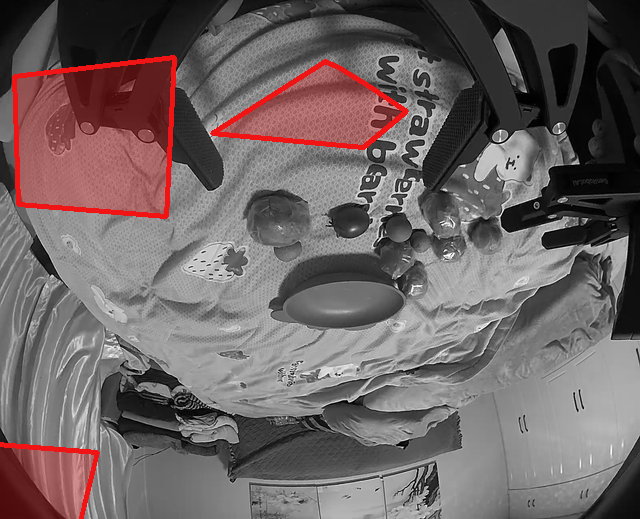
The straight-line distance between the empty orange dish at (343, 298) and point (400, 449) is 2.14 m.
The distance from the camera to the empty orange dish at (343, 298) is 0.32 m.
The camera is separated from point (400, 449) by 1.55 m.
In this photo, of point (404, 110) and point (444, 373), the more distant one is point (444, 373).
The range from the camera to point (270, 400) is 0.83 m.
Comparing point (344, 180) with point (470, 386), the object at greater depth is point (470, 386).
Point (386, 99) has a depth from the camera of 0.15 m.
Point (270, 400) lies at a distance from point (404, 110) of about 0.99 m.
